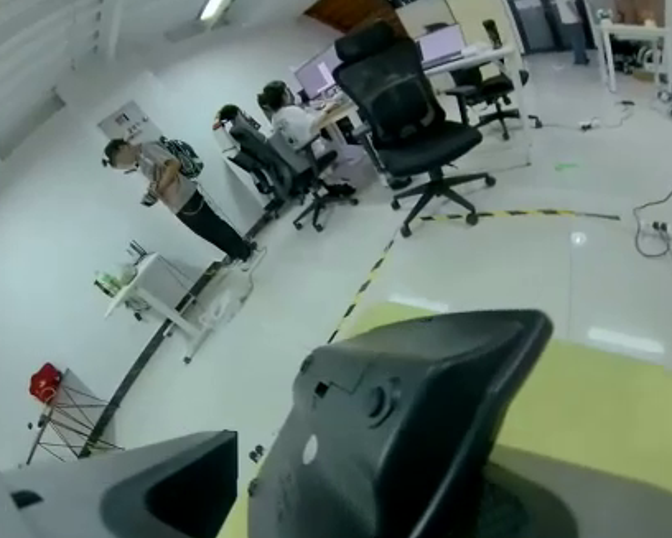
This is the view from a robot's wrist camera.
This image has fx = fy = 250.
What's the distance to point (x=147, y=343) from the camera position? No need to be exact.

234 cm

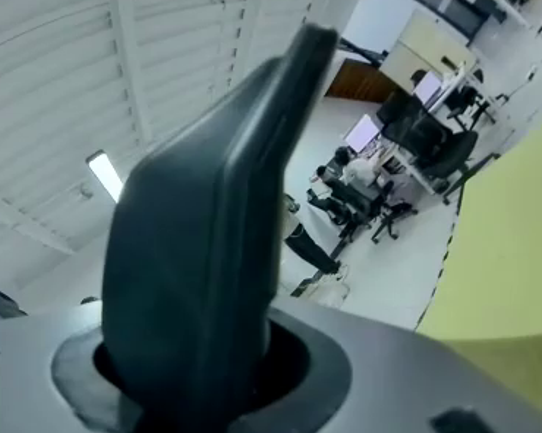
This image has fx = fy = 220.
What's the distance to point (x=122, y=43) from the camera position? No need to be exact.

107 cm

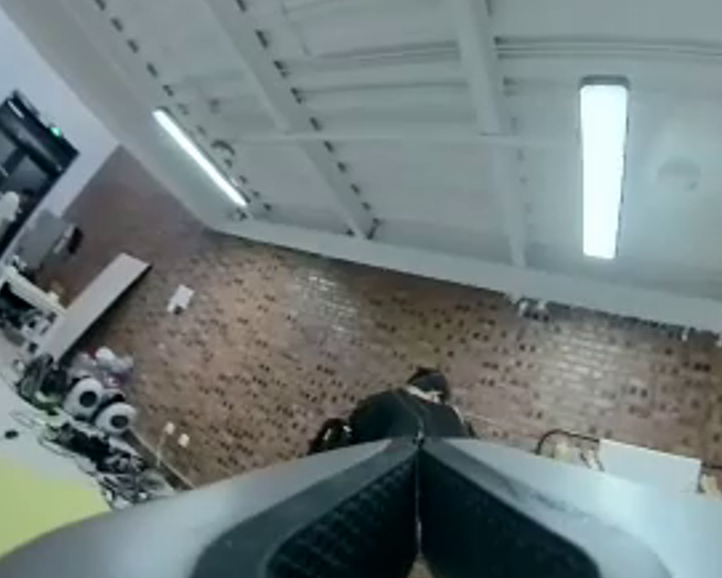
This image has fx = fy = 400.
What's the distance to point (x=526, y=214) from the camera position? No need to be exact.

273 cm

